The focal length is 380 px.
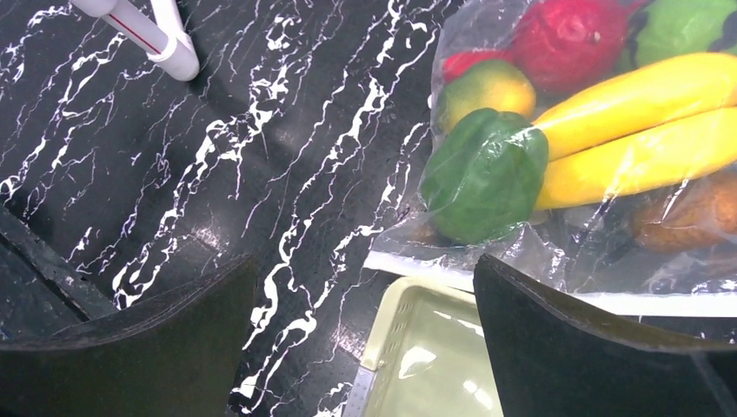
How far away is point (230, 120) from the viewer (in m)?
0.391

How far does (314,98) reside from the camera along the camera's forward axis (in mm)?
377

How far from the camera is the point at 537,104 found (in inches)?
10.26

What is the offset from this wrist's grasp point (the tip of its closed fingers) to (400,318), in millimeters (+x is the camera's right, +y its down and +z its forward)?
(24, 57, 120)

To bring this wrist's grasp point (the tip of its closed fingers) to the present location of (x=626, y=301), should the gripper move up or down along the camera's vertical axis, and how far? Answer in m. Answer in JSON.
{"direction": "down", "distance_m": 0.034}

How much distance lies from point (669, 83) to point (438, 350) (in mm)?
237

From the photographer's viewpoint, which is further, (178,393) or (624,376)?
(178,393)

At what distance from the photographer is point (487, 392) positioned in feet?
0.962

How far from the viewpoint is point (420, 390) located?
30.4cm

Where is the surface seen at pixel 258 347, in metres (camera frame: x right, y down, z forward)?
(-0.100, 0.122, 0.339)

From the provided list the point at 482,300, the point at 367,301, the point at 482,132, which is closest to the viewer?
the point at 482,300

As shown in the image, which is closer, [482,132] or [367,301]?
[482,132]

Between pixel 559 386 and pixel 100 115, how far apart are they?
20.23 inches

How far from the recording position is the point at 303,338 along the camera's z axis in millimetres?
333

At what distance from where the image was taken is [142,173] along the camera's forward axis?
0.400m

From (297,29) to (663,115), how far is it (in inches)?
13.20

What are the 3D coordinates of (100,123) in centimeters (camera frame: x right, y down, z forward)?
(-30.6, -10.1, 42.5)

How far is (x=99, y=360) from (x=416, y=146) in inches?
12.21

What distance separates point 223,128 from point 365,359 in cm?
27.9

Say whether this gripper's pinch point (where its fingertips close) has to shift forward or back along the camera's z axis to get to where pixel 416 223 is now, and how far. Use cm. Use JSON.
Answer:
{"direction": "forward", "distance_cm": 12.0}

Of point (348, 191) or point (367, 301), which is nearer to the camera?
point (367, 301)

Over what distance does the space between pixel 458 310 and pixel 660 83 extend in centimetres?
20.1

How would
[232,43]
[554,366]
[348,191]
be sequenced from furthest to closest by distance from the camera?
[232,43], [348,191], [554,366]

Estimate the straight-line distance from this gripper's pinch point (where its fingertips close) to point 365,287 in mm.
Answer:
187

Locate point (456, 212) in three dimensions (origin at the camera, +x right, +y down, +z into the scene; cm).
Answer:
(5.7, 0.0, 24.7)

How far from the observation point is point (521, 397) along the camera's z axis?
0.102m

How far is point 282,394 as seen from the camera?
327 mm
